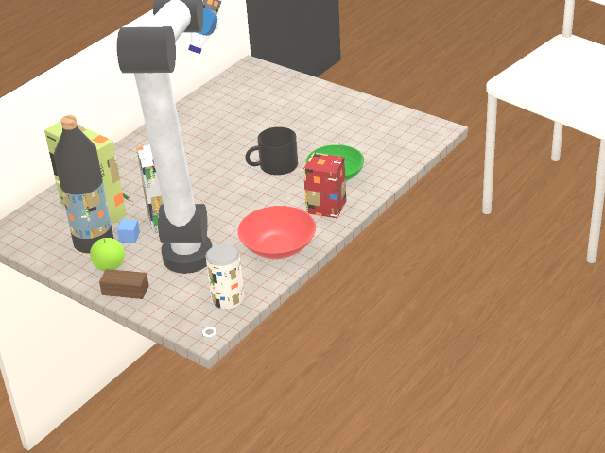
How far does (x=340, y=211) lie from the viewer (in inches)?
100.81

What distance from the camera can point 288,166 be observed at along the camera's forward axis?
268.3 cm

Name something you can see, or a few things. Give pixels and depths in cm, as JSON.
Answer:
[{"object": "mug", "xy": [275, 151], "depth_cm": 264.9}, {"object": "bowl", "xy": [276, 231], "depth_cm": 250.9}]

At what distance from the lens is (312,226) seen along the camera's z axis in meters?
2.461

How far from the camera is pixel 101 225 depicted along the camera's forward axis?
2463mm

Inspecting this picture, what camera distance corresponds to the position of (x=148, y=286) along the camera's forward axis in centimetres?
239.4

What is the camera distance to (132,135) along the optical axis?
112.56 inches

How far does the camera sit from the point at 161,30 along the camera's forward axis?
6.679 ft

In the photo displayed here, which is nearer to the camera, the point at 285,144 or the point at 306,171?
the point at 306,171

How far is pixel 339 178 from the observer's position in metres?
2.510

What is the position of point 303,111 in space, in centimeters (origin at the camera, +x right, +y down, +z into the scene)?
(0.4, -28.7, 290.3)

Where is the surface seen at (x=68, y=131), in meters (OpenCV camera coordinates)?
(-0.470, -0.191, 2.339)

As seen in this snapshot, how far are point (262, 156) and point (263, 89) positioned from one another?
378mm

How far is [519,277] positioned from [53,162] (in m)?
1.470

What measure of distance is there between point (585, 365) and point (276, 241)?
106.7cm

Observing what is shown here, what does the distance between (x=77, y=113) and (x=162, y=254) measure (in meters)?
0.474

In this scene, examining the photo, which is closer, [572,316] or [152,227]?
[152,227]

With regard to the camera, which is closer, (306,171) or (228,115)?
(306,171)
